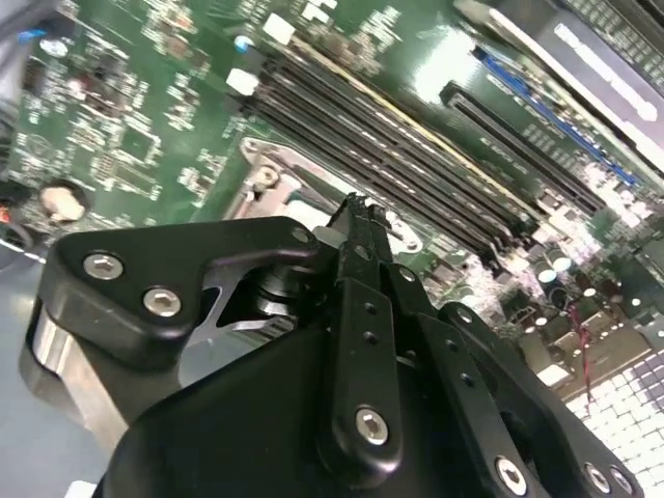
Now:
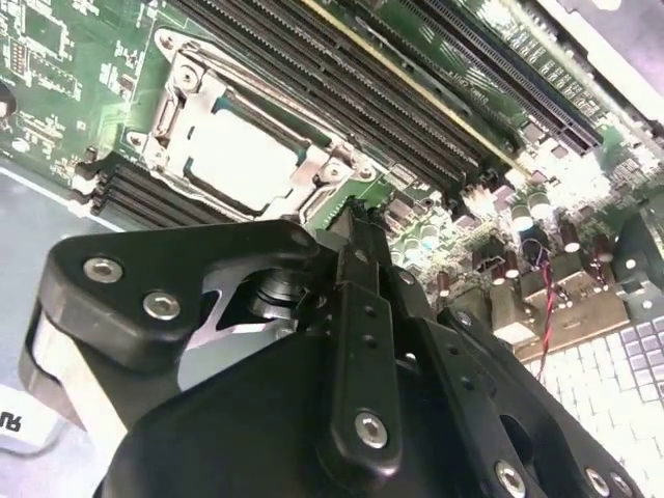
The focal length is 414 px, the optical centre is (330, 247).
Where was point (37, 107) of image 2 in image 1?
[110, 208]
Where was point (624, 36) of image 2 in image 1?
[659, 133]
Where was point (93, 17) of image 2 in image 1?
[187, 132]
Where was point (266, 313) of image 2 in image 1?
moved
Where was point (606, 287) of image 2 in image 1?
[621, 324]
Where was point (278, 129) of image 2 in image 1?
hidden
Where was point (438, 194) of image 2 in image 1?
[474, 258]
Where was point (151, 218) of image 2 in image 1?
hidden
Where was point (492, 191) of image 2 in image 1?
[526, 250]
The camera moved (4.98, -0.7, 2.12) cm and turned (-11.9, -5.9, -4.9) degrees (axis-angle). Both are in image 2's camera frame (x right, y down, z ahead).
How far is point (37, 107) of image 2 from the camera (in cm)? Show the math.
In image 1: (110, 208)
Lens distortion: small
Corrected for the turn = (110, 208) rotated by (11.9, 5.9, 4.9) degrees = (161, 105)
Shift in x = 161 - 37 = 124 px
Pixels from centre = 161 - 330 = -169 px
Depth = (focal length * move right - pixels from centre * move ahead) / shift = (414 * 4.98 - (-169) * 2.12) / 124 = (2061.72 - (-358.28)) / 124 = 2420 / 124 = 19.5 cm
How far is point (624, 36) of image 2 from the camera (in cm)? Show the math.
In image 1: (659, 133)
Lens distortion: small
Corrected for the turn = (659, 133) rotated by (11.9, 5.9, 4.9) degrees = (782, 53)
Shift in x = 782 - 624 = 158 px
Pixels from centre = 782 - 330 = 452 px
Depth = (focal length * move right - pixels from centre * move ahead) / shift = (414 * 4.98 - 452 * 2.12) / 158 = (2061.72 - 958.24) / 158 = 1103.48 / 158 = 7.0 cm
